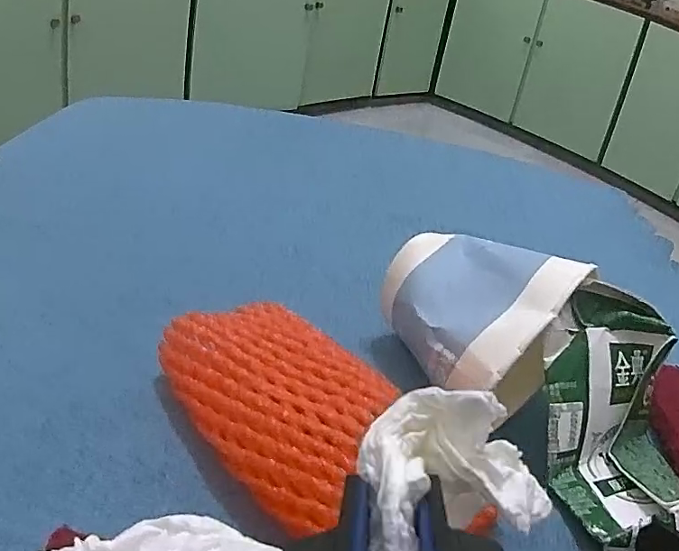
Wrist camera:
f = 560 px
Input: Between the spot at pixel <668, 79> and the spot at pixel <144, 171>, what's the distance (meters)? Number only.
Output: 2.15
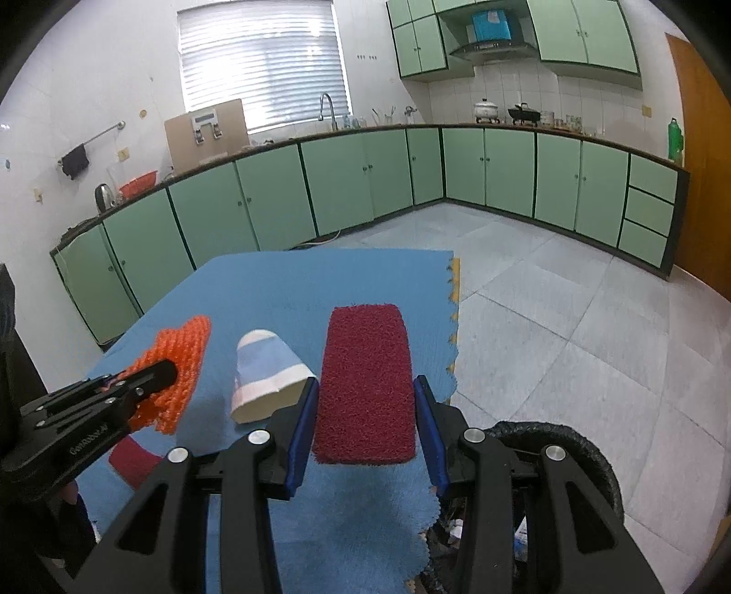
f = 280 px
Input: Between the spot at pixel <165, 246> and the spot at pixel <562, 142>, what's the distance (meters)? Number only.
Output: 2.62
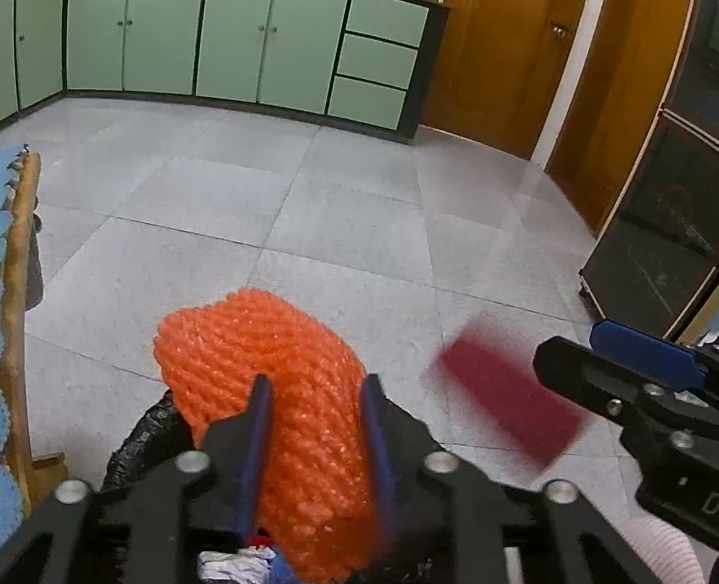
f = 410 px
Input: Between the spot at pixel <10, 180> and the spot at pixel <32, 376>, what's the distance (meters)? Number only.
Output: 0.60
